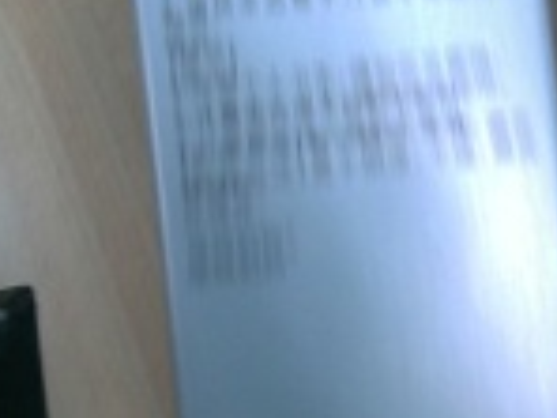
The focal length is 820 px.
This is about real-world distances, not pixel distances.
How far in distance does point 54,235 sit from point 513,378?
0.112 m

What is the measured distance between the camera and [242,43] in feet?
0.236

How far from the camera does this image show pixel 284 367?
7.0cm

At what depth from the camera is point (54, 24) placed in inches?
6.48

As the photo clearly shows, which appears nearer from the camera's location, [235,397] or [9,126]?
[235,397]

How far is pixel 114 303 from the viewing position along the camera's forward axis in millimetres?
159

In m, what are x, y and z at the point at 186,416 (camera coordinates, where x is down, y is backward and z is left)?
(0.018, -0.071, 0.008)

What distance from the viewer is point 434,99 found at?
71 millimetres

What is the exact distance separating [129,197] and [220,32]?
0.093 metres

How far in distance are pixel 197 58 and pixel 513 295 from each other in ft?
0.112

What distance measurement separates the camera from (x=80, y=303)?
16.0 cm

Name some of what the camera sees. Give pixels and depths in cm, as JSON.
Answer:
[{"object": "carton", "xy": [378, 295], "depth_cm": 7.0}]

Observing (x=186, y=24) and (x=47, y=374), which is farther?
(x=47, y=374)

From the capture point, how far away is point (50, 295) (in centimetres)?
16.0

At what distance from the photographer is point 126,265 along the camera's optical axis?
0.160m

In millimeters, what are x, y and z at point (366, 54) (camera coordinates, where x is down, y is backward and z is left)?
(-13, -72, -8)

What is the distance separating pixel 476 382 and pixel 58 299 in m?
0.108
